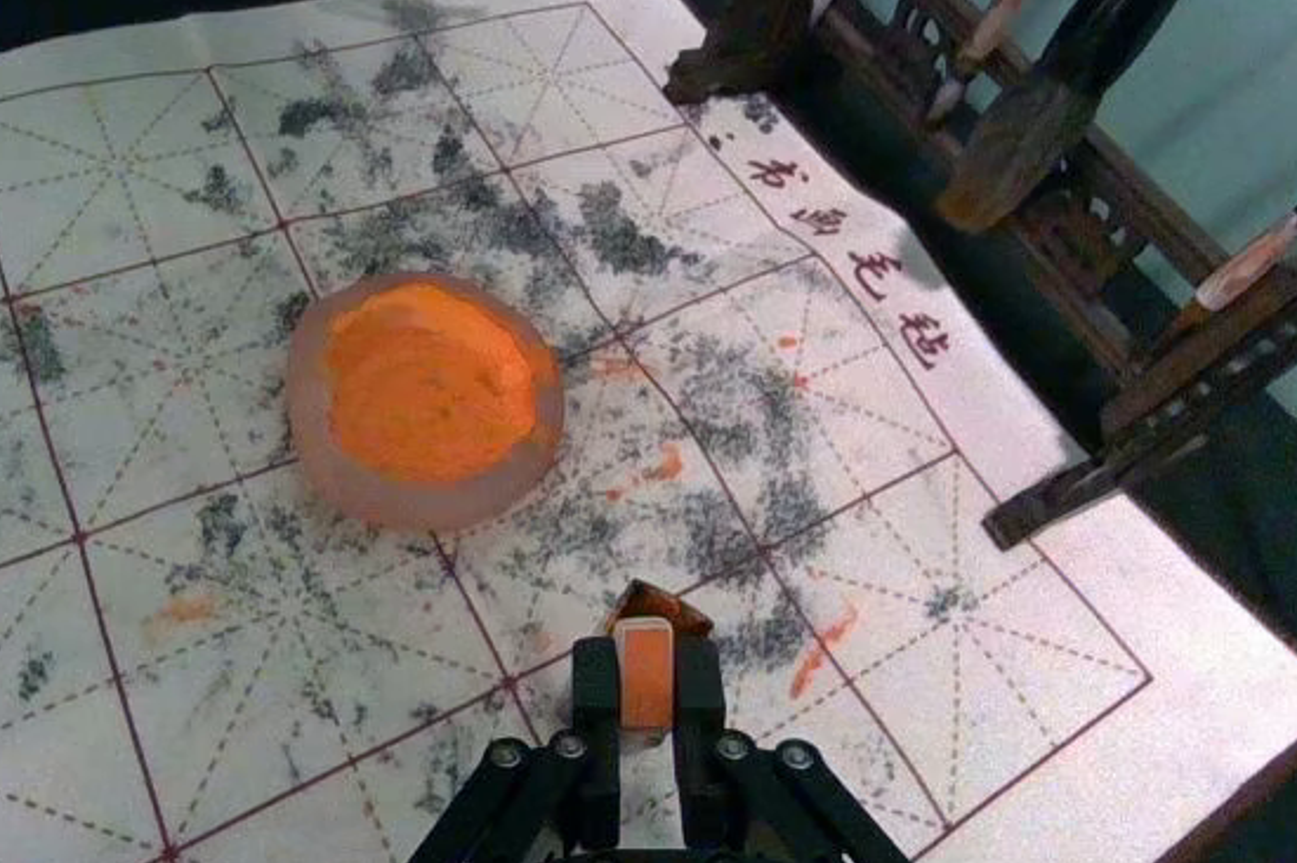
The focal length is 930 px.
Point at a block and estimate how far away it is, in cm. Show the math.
Position in the image: (649, 668)
Opposite edges: (642, 618), (642, 736)
Size in the image = 736 - 618 = 118 px
Physical size ≈ 1.8 cm
Distance from the camera = focal length × physical size / size in the image = 930 × 1.8 / 118 = 14.2 cm
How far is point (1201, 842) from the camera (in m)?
0.286
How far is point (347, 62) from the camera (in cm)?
42.8
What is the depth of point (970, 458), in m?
0.357
